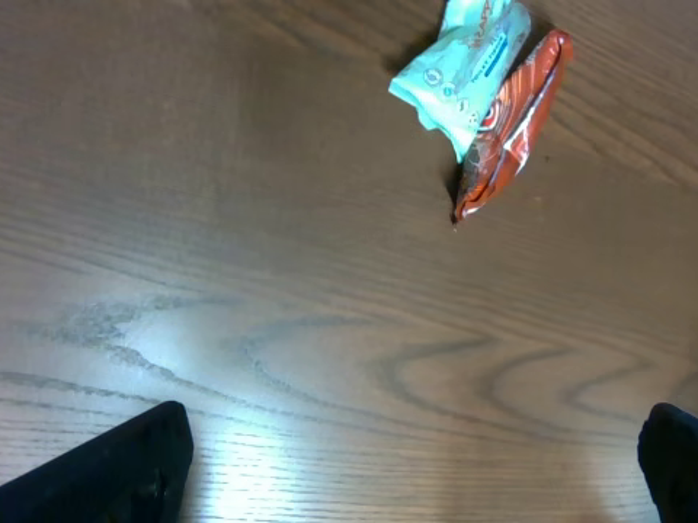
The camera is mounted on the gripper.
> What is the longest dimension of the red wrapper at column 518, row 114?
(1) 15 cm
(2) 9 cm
1
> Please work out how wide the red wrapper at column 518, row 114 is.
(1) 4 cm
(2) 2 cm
1
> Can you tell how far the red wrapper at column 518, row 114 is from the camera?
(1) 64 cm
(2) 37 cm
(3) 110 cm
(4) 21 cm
2
